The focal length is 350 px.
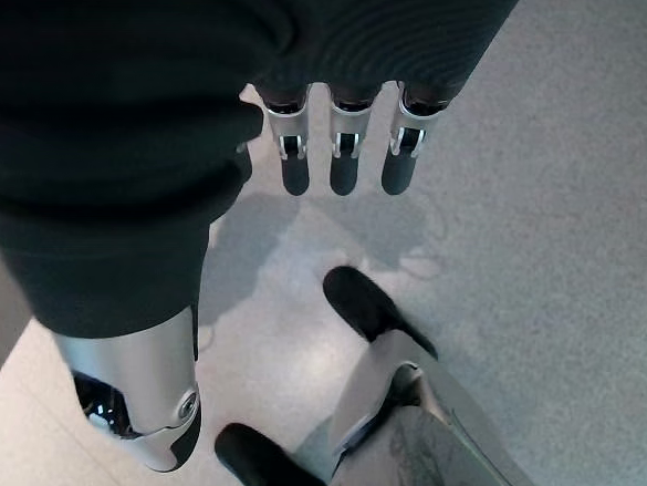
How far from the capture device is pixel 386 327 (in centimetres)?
47.8

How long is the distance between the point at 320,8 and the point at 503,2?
43 mm

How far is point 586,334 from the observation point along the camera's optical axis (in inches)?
18.85

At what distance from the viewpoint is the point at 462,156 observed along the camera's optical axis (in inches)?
20.48

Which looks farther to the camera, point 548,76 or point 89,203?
point 548,76

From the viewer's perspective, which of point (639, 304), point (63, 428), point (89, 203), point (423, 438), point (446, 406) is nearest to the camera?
point (89, 203)

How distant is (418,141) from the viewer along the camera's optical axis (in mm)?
165

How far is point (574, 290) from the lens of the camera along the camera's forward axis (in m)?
0.48

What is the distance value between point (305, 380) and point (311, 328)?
82mm

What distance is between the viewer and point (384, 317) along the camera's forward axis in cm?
48.3

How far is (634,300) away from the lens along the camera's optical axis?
0.47 meters

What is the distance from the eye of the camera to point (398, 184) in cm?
21.9

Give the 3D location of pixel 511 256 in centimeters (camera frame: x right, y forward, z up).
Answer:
(26.1, 50.1, -1.9)

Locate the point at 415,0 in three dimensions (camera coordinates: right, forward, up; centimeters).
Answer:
(1.8, 7.4, 4.8)

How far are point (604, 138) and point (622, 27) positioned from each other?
15.3 centimetres

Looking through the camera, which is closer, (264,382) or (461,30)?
(461,30)

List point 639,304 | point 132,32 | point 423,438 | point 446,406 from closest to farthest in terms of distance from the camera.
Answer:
point 132,32 → point 423,438 → point 446,406 → point 639,304

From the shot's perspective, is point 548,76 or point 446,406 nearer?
point 446,406

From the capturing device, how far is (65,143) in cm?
8.0

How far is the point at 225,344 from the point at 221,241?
0.557ft

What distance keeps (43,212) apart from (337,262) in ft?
1.51

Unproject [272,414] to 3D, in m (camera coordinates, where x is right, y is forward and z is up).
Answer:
(-0.081, 0.537, -0.273)

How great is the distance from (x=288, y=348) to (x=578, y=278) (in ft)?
1.38
